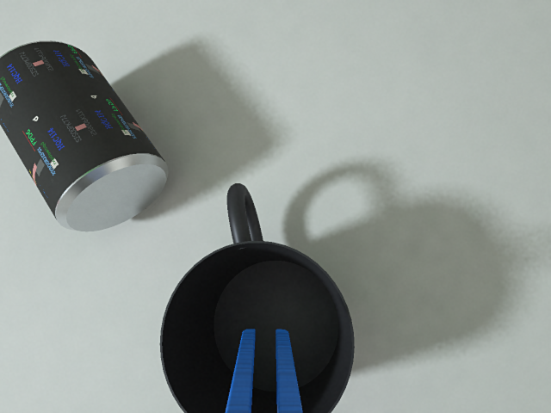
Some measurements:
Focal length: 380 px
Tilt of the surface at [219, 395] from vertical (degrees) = 3
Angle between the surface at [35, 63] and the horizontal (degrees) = 22
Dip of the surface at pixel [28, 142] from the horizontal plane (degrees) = 25
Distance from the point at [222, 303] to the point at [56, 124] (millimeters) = 149
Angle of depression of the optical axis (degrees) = 76
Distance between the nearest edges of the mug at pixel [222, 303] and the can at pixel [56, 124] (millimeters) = 52
